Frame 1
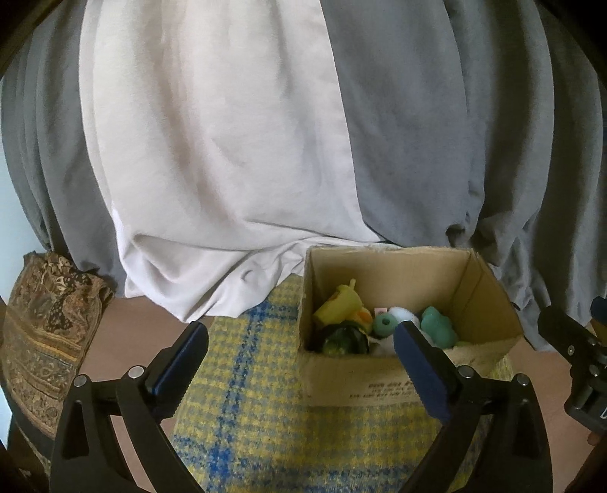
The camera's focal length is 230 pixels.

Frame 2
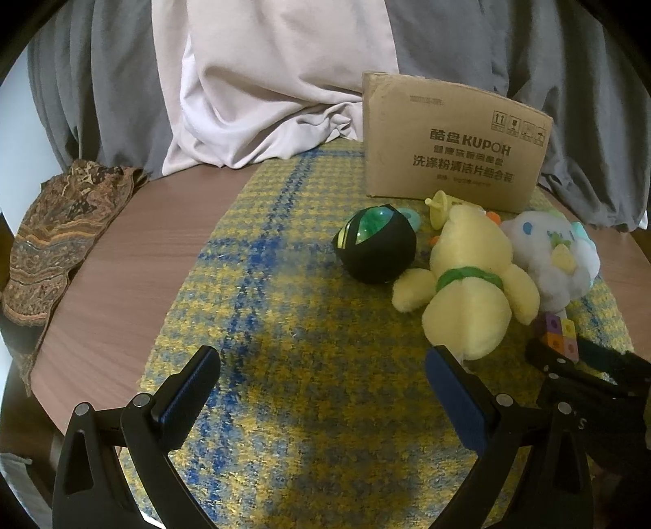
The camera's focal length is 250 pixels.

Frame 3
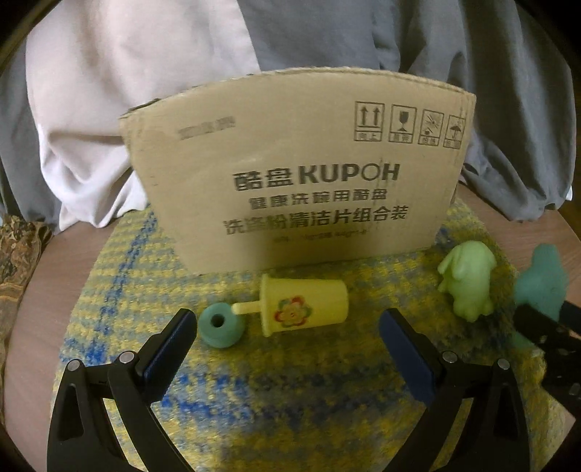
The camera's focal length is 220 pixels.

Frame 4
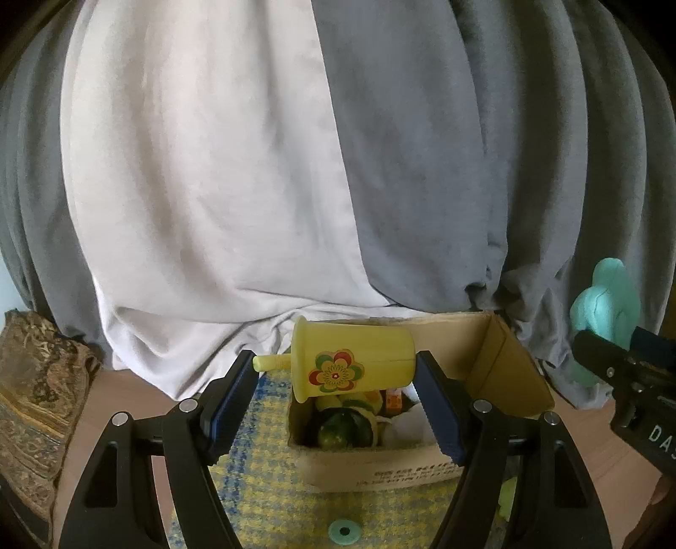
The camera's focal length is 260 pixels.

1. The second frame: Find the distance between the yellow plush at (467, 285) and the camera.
0.135 m
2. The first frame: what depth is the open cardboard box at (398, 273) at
0.293 m
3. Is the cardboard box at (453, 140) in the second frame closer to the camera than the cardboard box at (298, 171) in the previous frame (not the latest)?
No
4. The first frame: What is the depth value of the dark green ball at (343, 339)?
0.212 m
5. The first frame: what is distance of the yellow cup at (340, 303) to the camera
0.277 m
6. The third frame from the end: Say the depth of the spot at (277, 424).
0.134 m
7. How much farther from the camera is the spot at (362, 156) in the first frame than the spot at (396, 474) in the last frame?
0.146 m
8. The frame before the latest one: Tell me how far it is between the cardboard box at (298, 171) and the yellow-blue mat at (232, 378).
0.142 m
